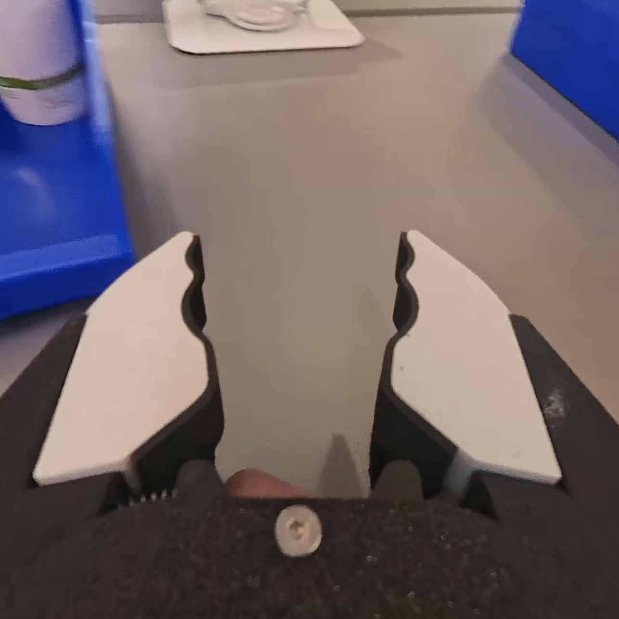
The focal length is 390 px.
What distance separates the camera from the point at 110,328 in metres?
0.09

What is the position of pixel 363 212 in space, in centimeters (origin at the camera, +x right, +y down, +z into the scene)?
(4.0, -7.3, 27.8)

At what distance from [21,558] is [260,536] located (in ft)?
0.10

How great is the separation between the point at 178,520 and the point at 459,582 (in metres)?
0.04

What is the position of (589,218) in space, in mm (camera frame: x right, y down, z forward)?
(215, -72, 294)

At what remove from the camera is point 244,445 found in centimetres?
18.9

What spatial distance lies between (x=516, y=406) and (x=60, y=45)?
14.06 inches

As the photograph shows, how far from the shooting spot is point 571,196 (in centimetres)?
30.8

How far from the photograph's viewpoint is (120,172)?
0.28 meters

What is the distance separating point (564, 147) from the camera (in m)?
0.35

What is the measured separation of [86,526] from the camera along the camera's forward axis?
2.10 inches

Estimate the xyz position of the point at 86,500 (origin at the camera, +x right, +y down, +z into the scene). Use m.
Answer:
(-0.032, 0.027, 0.059)

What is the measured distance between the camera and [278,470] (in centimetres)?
18.5

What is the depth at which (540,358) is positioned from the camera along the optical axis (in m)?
0.08

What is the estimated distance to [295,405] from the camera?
0.20 meters
